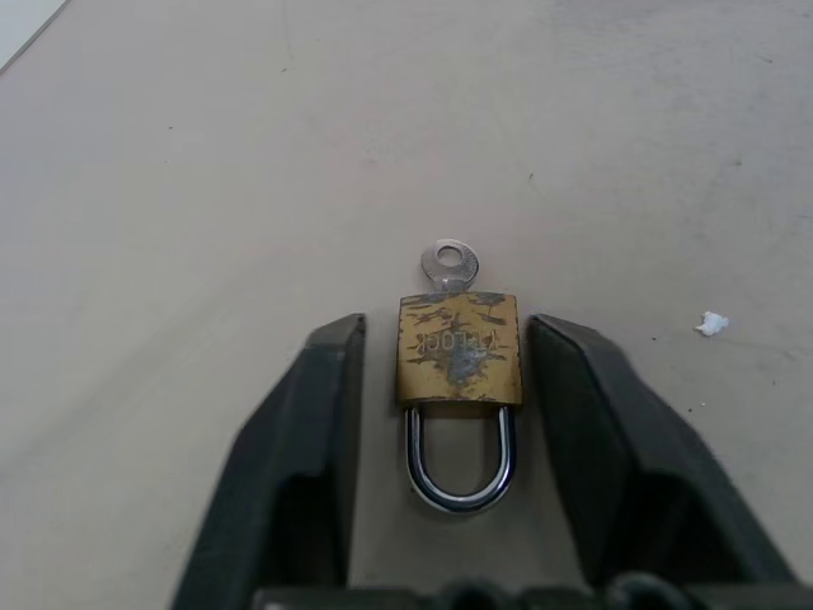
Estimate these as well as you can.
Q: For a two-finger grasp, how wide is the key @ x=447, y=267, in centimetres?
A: Around 1.2 centimetres
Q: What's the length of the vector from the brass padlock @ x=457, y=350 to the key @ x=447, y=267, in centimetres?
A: Around 2.0 centimetres
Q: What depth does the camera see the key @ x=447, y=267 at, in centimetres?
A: Around 10.8 centimetres
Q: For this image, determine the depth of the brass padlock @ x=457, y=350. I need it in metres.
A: Around 0.097 metres
